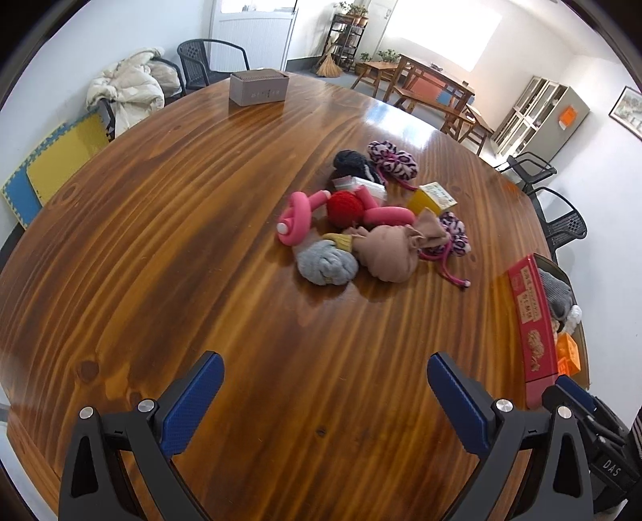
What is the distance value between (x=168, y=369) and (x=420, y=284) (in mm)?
273

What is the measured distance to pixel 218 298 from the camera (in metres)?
0.21

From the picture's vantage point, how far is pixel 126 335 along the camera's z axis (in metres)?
0.17

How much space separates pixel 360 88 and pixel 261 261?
343.8cm

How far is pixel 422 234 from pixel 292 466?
0.24 meters

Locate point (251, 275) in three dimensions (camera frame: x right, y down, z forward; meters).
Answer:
(-0.070, -0.006, 0.227)

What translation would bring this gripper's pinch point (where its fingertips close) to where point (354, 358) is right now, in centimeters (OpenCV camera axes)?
(2.7, 3.5, 8.4)

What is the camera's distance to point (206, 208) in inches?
9.79

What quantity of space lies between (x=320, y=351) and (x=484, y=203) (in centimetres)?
46.2

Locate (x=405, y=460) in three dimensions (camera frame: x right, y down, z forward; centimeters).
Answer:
(7.5, 16.7, 17.6)

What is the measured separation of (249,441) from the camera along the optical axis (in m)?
0.16

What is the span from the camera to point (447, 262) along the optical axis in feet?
0.99

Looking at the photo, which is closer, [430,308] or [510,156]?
[430,308]

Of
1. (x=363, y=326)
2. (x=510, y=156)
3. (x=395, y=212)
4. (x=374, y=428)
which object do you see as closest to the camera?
(x=374, y=428)

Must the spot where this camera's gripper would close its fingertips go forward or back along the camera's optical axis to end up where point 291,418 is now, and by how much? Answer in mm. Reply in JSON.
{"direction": "forward", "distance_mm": 47}

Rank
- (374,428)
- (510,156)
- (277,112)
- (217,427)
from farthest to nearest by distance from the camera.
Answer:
1. (510,156)
2. (277,112)
3. (374,428)
4. (217,427)

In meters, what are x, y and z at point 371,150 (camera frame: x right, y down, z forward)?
(0.073, -0.204, 0.343)

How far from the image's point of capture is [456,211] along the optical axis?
369 mm

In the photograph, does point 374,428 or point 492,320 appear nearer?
point 374,428

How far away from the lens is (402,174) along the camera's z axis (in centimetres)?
34.6

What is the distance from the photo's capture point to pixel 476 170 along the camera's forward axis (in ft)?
1.65

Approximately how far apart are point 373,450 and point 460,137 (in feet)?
11.56

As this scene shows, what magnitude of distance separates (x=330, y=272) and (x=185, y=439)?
0.565 feet

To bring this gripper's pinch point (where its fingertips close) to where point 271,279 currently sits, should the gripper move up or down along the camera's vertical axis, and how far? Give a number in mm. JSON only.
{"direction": "up", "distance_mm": 36}

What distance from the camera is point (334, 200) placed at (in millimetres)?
252

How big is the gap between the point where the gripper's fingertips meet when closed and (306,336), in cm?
8.5

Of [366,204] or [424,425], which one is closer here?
[424,425]
